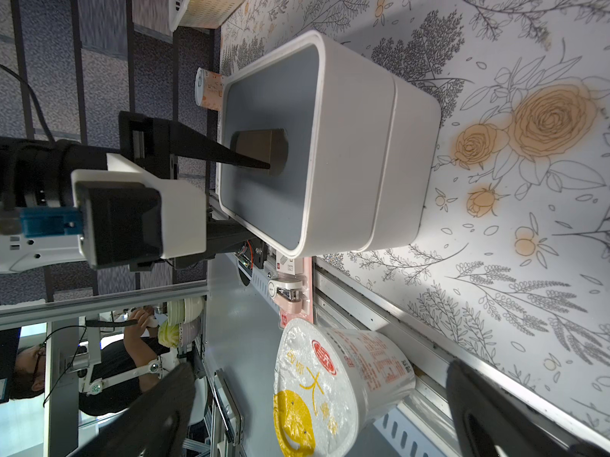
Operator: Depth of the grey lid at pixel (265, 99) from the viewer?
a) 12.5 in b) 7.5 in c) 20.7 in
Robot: b)
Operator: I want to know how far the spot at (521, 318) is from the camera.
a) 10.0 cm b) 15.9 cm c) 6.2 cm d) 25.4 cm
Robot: b)
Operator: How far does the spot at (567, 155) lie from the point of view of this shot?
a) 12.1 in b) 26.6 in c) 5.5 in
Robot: c)
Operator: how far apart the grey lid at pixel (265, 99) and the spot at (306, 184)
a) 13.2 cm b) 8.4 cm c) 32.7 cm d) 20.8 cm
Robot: b)
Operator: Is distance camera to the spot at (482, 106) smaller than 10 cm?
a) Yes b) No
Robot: b)
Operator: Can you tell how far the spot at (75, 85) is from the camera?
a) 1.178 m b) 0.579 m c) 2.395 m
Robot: b)
